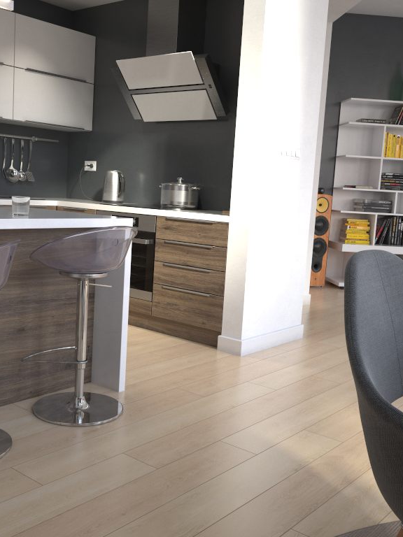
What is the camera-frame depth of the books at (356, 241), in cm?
697.4
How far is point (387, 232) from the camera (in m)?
6.968
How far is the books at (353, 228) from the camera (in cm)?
698.2
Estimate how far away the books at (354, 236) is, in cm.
697.9
